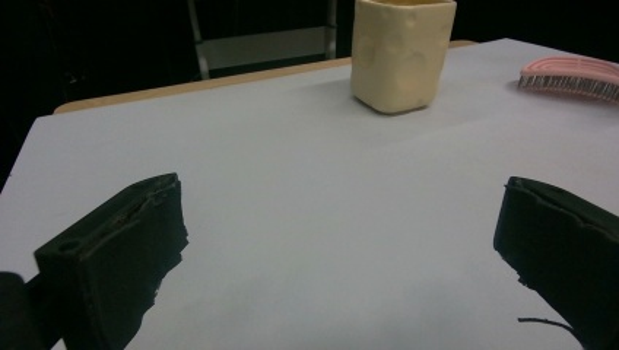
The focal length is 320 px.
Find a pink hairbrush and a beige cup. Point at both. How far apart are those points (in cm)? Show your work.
Pink hairbrush: pixel (564, 75), depth ≈ 38.5 cm
Beige cup: pixel (403, 26), depth ≈ 29.7 cm
Difference across the image ≈ 22.4 cm
Depth difference = 38.5 - 29.7 = 8.8 cm
Distance = √(difference across the image² + depth difference²) = √(22.4² + 8.8²) = 24.1 cm
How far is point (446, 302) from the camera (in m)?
0.172
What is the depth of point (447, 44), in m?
0.331
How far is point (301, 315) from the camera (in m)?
0.167
